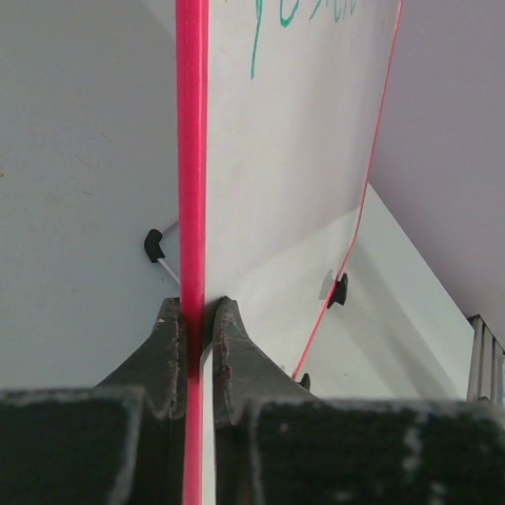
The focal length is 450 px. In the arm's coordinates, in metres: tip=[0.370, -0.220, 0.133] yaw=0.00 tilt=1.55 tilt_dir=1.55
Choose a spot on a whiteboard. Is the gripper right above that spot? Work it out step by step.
Whiteboard: at (300, 53)
Going straight down, the gripper lands at: (204, 310)
Offset right in the picture: about -0.005 m (measured parallel to the ground, though from here the point appears right of the landing spot)
Offset up in the picture: about 0.071 m
Picture right, in the arm's axes = (cos(yaw), sin(yaw)) = (cos(0.00), sin(0.00)) = (1.000, 0.000)
Picture up, in the arm's axes = (-sin(yaw), cos(yaw)) = (0.000, 1.000)
Move = offset right * picture right + offset up * picture up = -0.005 * (1.000, 0.000) + 0.071 * (0.000, 1.000) = (-0.005, 0.071) m
New position = tip + move = (0.370, -0.220) + (-0.005, 0.071) = (0.365, -0.149) m
Distance to move = sqrt((-0.005)^2 + 0.071^2) = 0.071 m
Lined up (within 0.02 m)? 0.071 >= 0.02, so no
